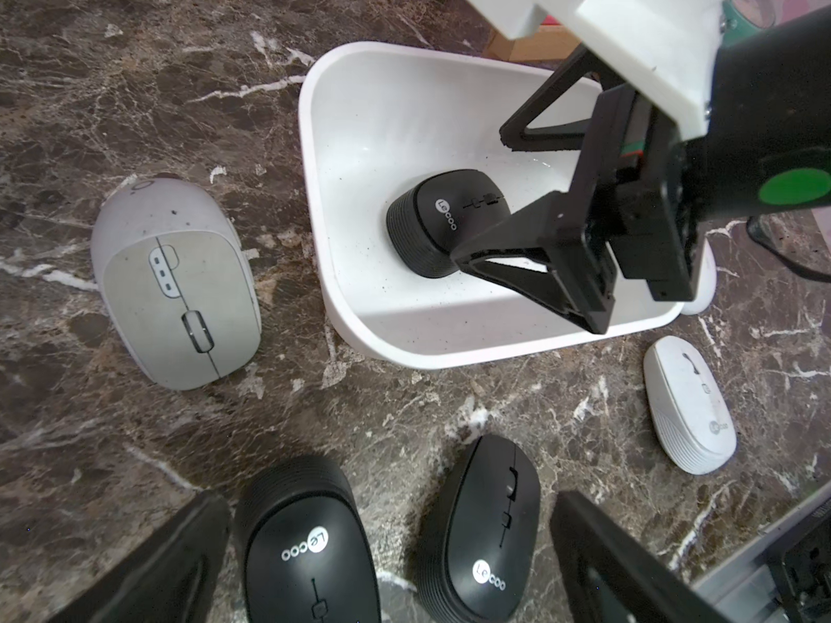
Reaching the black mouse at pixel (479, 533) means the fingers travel 1.9 inches right, 3.7 inches down and 2.0 inches forward.
